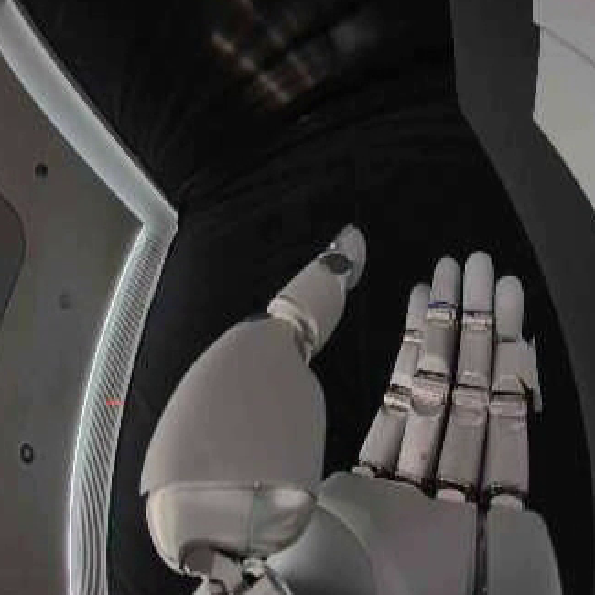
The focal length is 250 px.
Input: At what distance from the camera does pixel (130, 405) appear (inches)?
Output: 50.4 inches
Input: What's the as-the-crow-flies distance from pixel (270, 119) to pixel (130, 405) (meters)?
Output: 1.436 meters
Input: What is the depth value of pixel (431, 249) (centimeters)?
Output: 61.5 centimeters
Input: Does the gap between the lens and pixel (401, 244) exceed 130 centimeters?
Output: no
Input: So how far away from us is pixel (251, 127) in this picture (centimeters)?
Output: 114.7 centimeters
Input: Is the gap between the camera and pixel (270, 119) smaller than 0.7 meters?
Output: no
